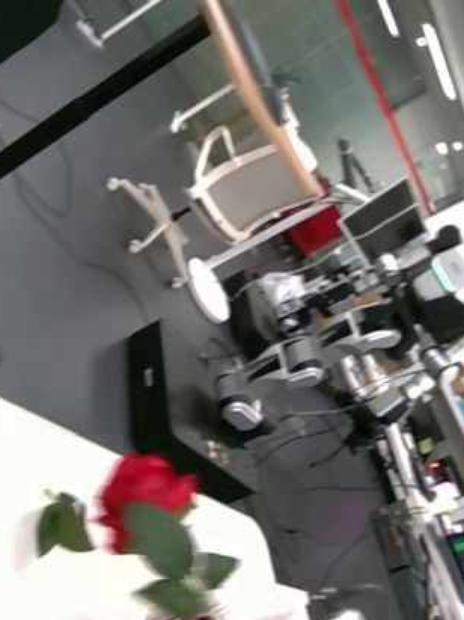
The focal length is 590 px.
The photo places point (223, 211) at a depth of 10.7 feet.
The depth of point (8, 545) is 1.8 feet.
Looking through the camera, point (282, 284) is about 17.4 feet away.
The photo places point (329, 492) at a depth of 14.1 feet.
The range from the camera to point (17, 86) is 9.3 feet.
